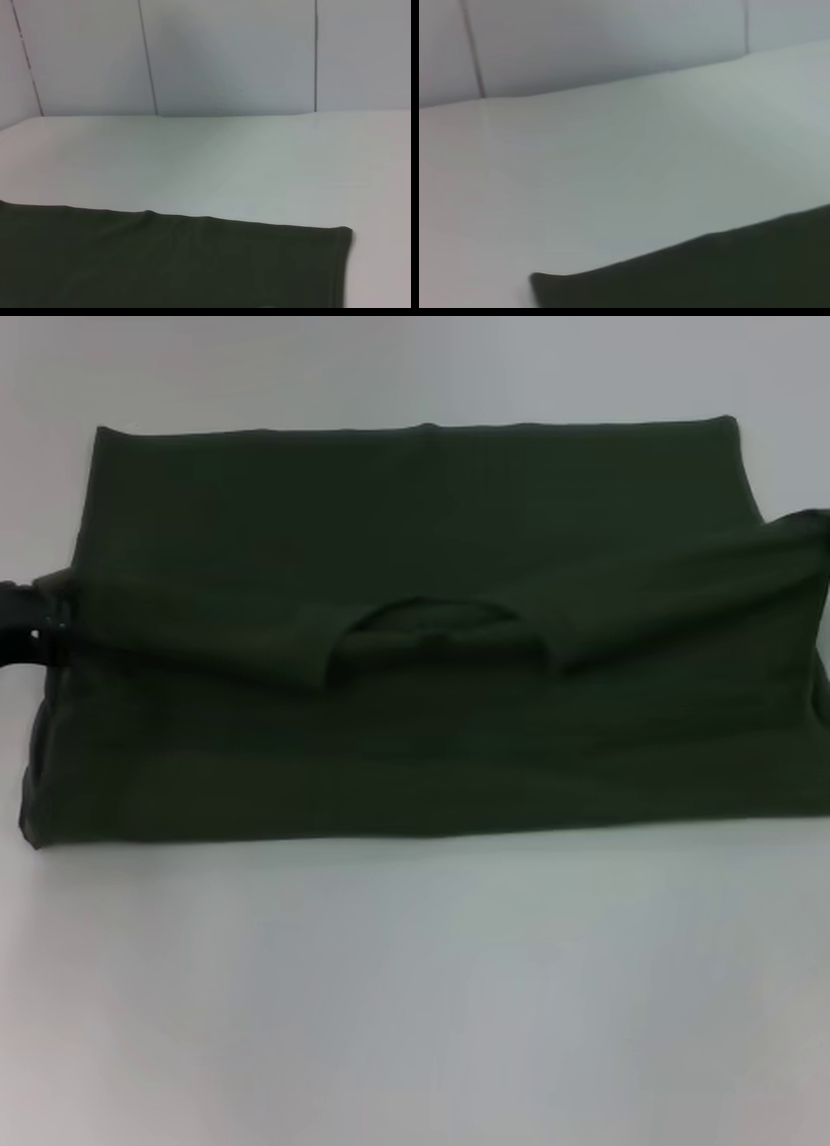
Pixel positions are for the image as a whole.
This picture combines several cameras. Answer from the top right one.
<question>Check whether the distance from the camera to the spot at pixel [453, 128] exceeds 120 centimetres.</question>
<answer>no</answer>
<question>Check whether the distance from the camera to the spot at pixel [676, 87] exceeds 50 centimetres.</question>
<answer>yes</answer>
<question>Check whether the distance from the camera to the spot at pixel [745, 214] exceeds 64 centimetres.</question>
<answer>no</answer>
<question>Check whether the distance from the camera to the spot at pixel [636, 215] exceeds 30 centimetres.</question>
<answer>yes</answer>
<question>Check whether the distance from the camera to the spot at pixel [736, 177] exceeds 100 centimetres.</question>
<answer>no</answer>
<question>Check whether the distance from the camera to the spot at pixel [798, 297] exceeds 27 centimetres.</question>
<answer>yes</answer>
